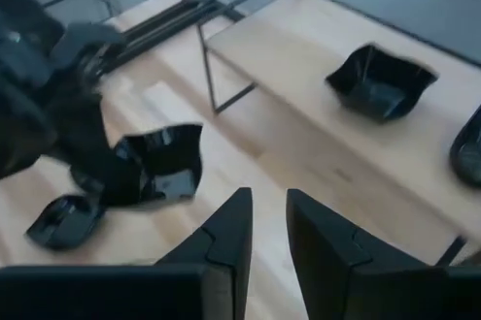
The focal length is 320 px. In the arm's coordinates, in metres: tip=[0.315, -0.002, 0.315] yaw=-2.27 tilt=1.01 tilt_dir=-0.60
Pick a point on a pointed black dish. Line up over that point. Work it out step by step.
Pointed black dish: pixel (378, 82)
Going straight down, the gripper lands: below the picture
Offset right in the picture: about 0.122 m
Offset up in the picture: about 0.217 m
Picture right, in the arm's axes = (cos(yaw), sin(yaw)) = (cos(-2.27), sin(-2.27)) = (-0.644, -0.765)
Picture up, in the arm's axes = (-sin(yaw), cos(yaw)) = (0.765, -0.644)
Move = offset right * picture right + offset up * picture up = 0.122 * (-0.644, -0.765) + 0.217 * (0.765, -0.644) = (0.087, -0.233) m
Target = tip + move = (0.315, -0.002) + (0.087, -0.233) = (0.402, -0.235) m
Length of the move = sqrt(0.087^2 + (-0.233)^2) = 0.249 m
Lined up before moving (within 0.02 m)? 0.249 >= 0.02, so no
